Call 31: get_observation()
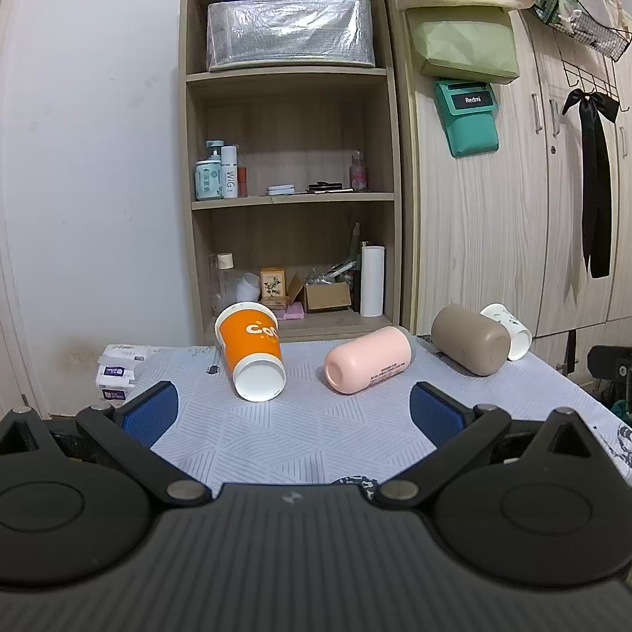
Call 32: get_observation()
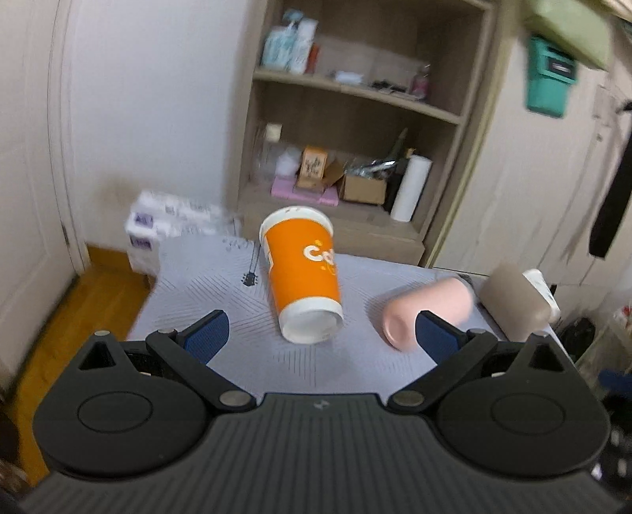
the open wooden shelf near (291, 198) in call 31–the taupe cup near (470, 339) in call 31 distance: 0.51 m.
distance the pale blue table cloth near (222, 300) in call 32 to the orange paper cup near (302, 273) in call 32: 0.10 m.
